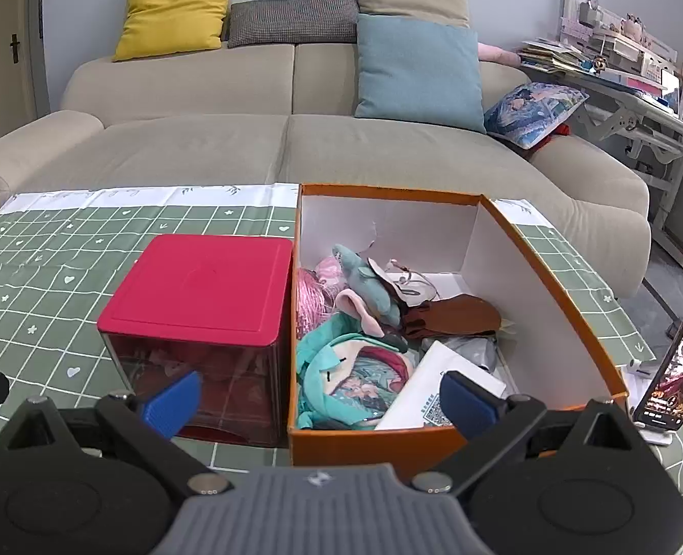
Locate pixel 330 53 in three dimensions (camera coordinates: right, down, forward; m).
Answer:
(-0.031, -0.771, 1.152)

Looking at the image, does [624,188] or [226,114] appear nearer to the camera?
[624,188]

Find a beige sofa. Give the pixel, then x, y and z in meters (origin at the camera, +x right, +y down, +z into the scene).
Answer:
(277, 143), at (-0.154, -0.324, 0.879)

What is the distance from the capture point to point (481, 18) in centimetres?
121.1

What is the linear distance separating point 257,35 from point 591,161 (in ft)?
3.739

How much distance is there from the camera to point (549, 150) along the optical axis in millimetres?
970

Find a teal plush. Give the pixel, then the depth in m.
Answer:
(353,373), 0.303 m

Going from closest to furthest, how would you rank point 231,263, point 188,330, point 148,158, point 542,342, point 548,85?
point 188,330 < point 231,263 < point 542,342 < point 148,158 < point 548,85

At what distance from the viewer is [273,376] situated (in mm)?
218

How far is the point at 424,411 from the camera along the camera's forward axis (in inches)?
9.93

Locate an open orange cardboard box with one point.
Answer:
(577, 307)

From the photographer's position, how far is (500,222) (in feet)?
1.180

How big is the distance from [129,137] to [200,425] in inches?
37.97

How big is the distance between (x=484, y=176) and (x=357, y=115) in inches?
19.18

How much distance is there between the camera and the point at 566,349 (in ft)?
0.818

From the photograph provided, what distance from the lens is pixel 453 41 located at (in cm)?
106.9

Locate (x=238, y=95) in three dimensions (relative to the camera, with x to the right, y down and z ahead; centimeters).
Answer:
(-34.1, -61.9, 115.9)

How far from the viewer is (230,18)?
1.136m

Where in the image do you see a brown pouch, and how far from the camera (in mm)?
(460, 314), 354 mm

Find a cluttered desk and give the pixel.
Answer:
(633, 57)

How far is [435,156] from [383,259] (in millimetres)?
504

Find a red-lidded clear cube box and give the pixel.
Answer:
[205, 291]

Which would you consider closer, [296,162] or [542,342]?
[542,342]
